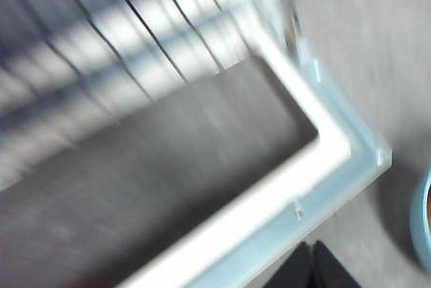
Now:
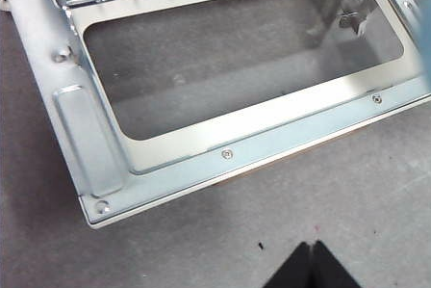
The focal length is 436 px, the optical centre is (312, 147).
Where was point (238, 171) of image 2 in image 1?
out of view
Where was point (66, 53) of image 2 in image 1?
out of view
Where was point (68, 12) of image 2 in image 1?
out of view
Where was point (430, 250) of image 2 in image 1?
out of view
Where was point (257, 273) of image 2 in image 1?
out of view
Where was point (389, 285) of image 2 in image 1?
out of view
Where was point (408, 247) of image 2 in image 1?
out of view
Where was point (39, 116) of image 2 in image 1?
out of view
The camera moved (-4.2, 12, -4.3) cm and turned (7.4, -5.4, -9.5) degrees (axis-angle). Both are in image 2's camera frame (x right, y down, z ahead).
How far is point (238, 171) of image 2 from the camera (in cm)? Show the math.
Same point in image 1: out of view, so can't triangulate
Depth by eye ≈ 28.1 cm
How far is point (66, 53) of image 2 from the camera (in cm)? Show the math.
Same point in image 1: out of view, so can't triangulate
Depth by eye ≈ 27.5 cm
